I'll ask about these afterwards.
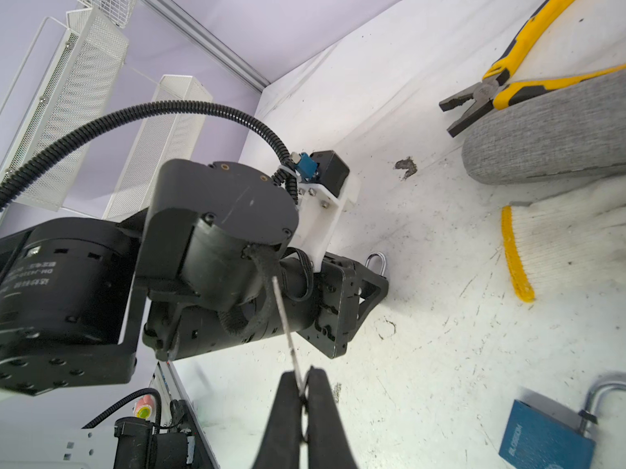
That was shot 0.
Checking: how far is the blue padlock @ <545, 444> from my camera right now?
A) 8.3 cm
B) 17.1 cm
B
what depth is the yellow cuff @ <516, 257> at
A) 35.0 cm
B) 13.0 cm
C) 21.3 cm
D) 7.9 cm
C
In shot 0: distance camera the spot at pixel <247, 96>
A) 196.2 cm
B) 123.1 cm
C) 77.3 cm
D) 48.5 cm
C
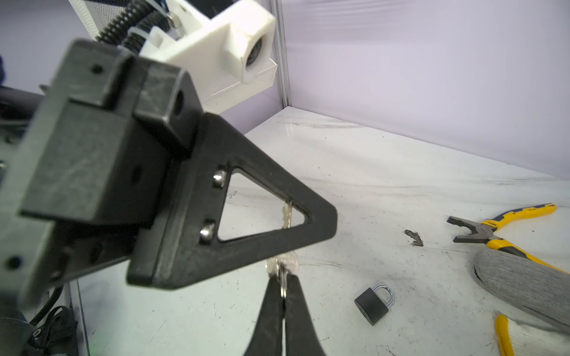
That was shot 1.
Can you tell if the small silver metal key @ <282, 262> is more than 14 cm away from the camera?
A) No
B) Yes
A
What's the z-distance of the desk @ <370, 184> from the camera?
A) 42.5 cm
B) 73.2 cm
A
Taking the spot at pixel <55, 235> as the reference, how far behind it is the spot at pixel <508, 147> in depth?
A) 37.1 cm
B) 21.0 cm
A
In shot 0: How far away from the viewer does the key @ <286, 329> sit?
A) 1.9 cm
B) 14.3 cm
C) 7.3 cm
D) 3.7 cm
B
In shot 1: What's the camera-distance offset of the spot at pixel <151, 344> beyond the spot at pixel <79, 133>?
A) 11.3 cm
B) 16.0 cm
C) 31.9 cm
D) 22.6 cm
D
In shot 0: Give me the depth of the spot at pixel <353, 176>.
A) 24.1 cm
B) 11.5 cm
A
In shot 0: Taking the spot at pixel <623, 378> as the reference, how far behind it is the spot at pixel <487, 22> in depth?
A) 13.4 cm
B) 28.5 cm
A
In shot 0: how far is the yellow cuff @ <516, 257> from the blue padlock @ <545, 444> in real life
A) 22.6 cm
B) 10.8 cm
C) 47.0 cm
B
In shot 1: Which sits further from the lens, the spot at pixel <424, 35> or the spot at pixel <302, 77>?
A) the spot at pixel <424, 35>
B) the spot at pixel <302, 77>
B
